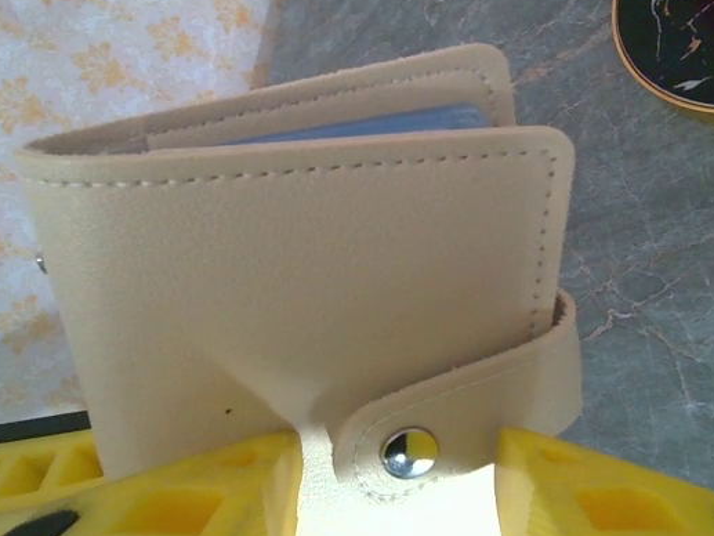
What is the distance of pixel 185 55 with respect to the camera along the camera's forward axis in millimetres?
664

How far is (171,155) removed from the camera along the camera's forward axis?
6.7cm

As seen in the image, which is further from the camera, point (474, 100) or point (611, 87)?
point (611, 87)

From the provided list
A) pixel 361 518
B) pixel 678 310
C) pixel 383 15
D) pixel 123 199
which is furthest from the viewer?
pixel 383 15

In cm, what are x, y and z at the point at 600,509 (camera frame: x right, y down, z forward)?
(3.3, 3.2, 7.1)

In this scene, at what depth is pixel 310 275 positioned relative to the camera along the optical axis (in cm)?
7.5

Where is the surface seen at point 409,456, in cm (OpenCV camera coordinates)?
(0.8, 2.9, 8.4)

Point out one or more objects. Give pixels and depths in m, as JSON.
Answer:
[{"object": "credit card", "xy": [363, 127], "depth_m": 0.076}]

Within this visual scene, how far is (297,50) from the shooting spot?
23.32 inches

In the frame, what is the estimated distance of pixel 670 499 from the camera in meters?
0.065

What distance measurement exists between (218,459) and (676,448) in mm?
218

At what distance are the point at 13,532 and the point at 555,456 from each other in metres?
0.070

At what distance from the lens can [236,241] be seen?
0.234 feet

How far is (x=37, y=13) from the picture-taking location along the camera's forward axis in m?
0.570

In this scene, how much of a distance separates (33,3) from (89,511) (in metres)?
0.656

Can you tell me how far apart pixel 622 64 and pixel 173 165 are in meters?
0.288

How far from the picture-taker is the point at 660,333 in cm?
23.8

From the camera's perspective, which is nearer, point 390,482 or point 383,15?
point 390,482
